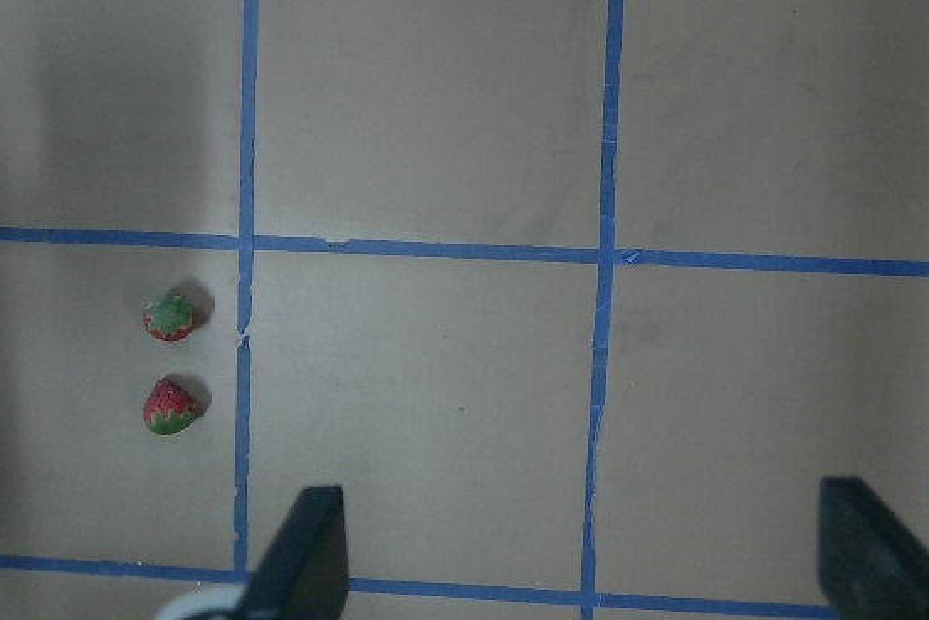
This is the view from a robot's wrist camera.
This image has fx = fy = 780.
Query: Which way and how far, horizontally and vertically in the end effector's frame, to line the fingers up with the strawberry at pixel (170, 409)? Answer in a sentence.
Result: To center the strawberry at pixel (170, 409) on the tool axis, the gripper moves 246 millimeters to the left and 105 millimeters down.
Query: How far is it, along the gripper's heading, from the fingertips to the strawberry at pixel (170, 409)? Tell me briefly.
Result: About 345 millimeters.
